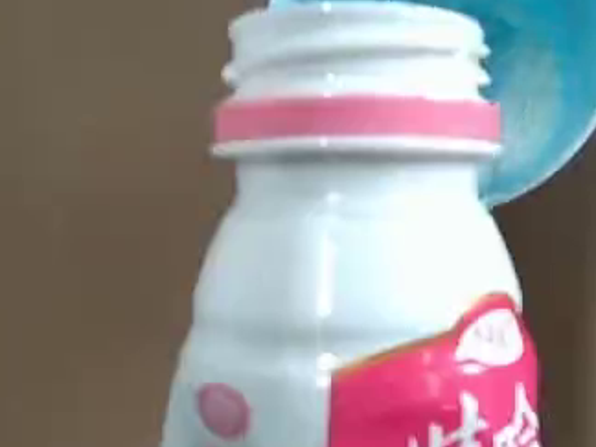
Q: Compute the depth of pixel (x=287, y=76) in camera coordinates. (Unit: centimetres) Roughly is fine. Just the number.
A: 9
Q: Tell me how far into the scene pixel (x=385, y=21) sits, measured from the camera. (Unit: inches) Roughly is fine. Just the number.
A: 4
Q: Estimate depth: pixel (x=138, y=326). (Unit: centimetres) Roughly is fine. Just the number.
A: 26
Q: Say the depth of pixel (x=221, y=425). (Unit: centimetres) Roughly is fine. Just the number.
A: 9
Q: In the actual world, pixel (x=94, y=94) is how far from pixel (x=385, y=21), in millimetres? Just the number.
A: 197
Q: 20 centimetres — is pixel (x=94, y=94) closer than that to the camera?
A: no
